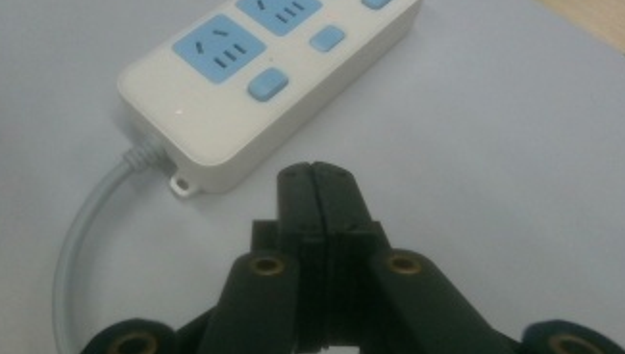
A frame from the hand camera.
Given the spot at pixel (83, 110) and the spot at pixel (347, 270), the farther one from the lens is the spot at pixel (83, 110).
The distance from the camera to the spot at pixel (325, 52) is 20 centimetres.
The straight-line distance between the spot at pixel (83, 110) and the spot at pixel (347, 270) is 18 centimetres.
